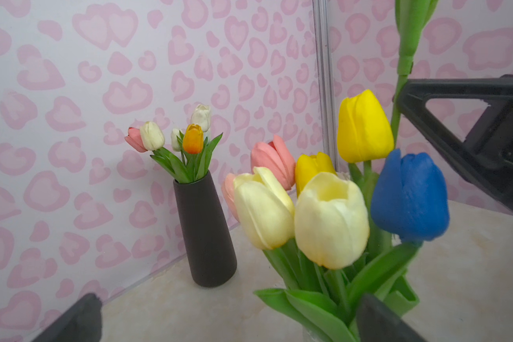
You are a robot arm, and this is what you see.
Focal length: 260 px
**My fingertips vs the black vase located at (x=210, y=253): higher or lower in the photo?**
lower

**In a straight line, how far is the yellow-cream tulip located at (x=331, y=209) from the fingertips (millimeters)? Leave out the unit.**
59

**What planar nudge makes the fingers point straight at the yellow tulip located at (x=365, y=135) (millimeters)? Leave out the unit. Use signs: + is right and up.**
+88, +26

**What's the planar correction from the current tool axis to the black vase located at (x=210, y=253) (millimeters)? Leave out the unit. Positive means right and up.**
-24, -289

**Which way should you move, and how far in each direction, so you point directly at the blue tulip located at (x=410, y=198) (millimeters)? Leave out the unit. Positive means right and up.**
+92, +13

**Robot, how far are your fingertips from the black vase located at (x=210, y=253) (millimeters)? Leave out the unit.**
425

